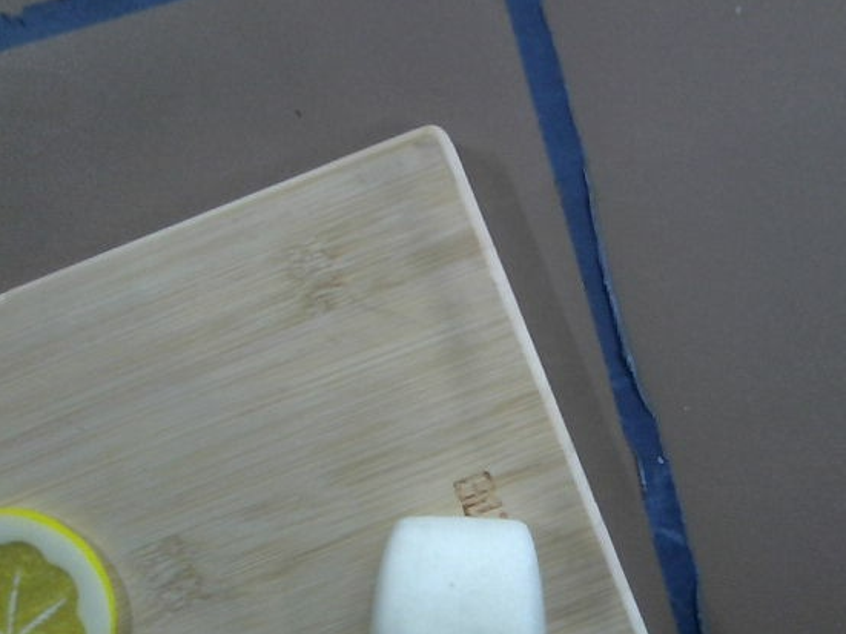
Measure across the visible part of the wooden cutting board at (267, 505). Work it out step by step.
Physical span ~ 12.0 cm
Opposite edges: (114, 567), (549, 394)
Span in the image = sqrt((549 - 114)**2 + (567 - 394)**2) = 468 px
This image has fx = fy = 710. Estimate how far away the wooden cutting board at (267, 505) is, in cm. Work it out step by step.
Depth = focal length * physical span / span in the image = 710 * 12.0 / 468 = 18.2 cm
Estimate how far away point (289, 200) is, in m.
0.181
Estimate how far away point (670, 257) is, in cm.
19.1
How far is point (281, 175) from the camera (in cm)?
18.9
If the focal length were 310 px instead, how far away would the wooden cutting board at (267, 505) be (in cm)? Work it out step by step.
Depth = focal length * physical span / span in the image = 310 * 12.0 / 468 = 7.9 cm
